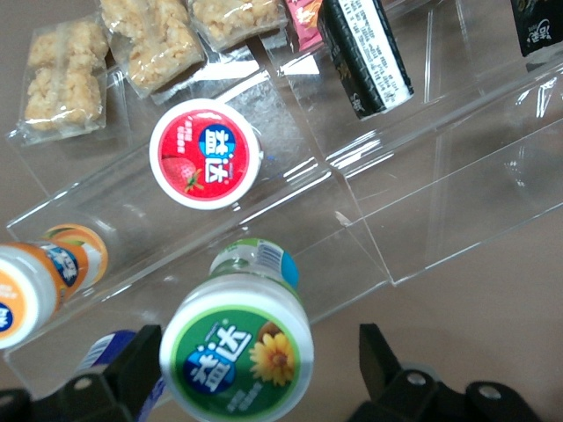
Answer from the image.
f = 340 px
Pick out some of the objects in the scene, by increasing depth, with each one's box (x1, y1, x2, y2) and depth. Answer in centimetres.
1. orange gum bottle: [0, 224, 108, 349], 18.3 cm
2. black candy package: [318, 0, 413, 119], 18.5 cm
3. pink snack packet: [286, 0, 322, 51], 25.3 cm
4. wrapped rice cracker snack: [188, 0, 288, 51], 26.3 cm
5. wrapped rice cracker snack: [99, 0, 204, 98], 27.6 cm
6. wrapped rice cracker snack: [18, 14, 108, 143], 27.6 cm

